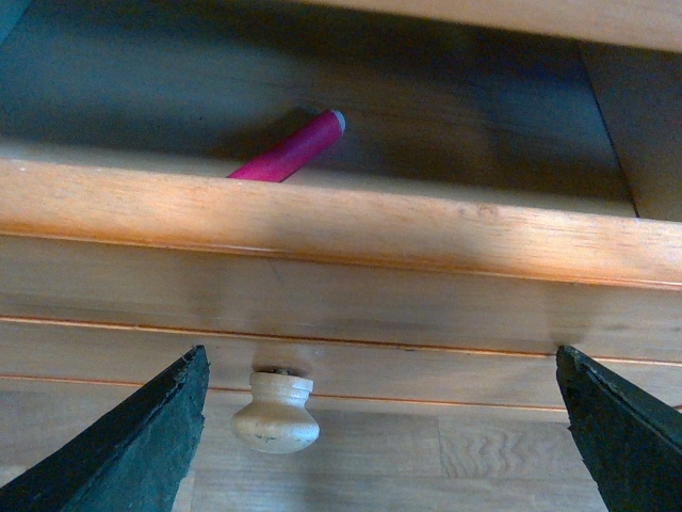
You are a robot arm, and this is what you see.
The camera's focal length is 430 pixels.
**Question:** Which object, the spot at (88, 305) or the spot at (21, 202), has more distance to the camera? Answer in a sentence.
**Answer:** Out of the spot at (88, 305) and the spot at (21, 202), the one further from the camera is the spot at (88, 305).

**Question:** Which object, the drawer at (341, 228) or the pink marker at (290, 148), has more distance to the camera? Answer in a sentence.
**Answer:** Out of the drawer at (341, 228) and the pink marker at (290, 148), the one further from the camera is the pink marker.

**Question:** Which object, the spot at (144, 415) or the knob at (276, 412), has more distance to the camera? Answer in a sentence.
**Answer:** Out of the spot at (144, 415) and the knob at (276, 412), the one further from the camera is the knob at (276, 412).

**Question:** Which object, the spot at (436, 486) or the spot at (447, 184), has more distance to the camera? Answer in a sentence.
**Answer:** Out of the spot at (436, 486) and the spot at (447, 184), the one further from the camera is the spot at (436, 486).

**Question:** Which object, the spot at (343, 485) or the spot at (387, 116), has more distance to the camera? Answer in a sentence.
**Answer:** Out of the spot at (343, 485) and the spot at (387, 116), the one further from the camera is the spot at (343, 485).

**Question:** How far apart, point to point, are the knob at (276, 412) and the spot at (436, 486)? Answer in a sentence.
**Answer:** The 3D distance between the knob at (276, 412) and the spot at (436, 486) comes to 37.2 centimeters.

**Question:** In the actual world, the pink marker at (290, 148) is how far from the spot at (144, 415)? Answer in a sentence.
**Answer:** Between the pink marker at (290, 148) and the spot at (144, 415), the distance is 13.8 centimeters.

**Question:** Estimate, in the real 3D scene, the distance from the drawer at (341, 228) to the spot at (387, 116). Answer in a sentence.
**Answer:** Taking depth into account, the drawer at (341, 228) and the spot at (387, 116) are 16.8 centimeters apart.

